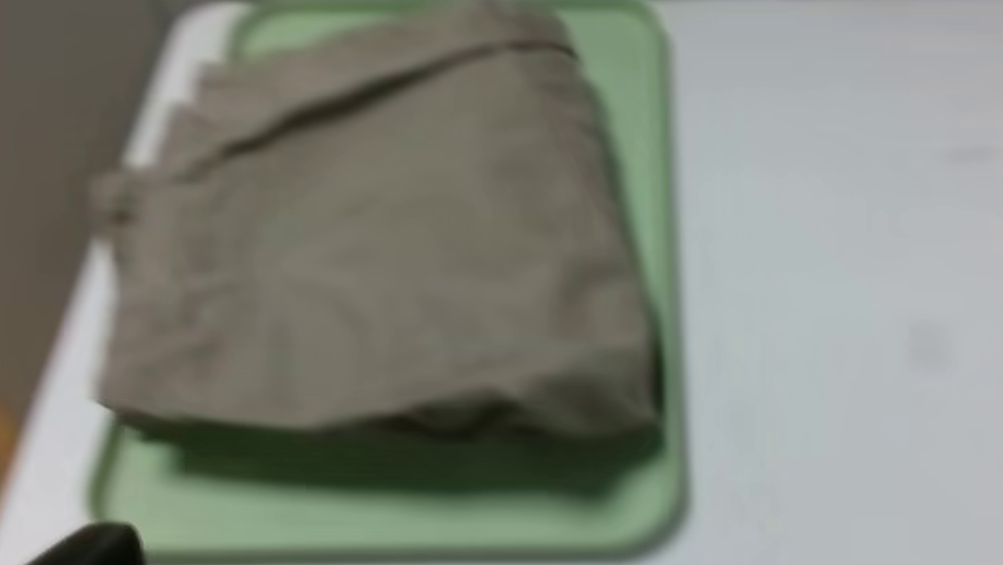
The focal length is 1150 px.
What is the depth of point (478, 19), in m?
0.63
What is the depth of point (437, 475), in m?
0.52
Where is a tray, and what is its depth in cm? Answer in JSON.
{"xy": [643, 505], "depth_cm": 50.2}
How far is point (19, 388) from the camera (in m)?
1.25
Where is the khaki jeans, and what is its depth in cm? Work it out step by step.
Location: (369, 231)
Endpoints: (100, 232), (623, 213)
Apparent span = sqrt((623 - 100)^2 + (232 - 213)^2) = 523 px
Actual span: about 25.8 cm
Depth = focal length * actual span / apparent span = 1150 * 25.8 / 523 = 56.7 cm
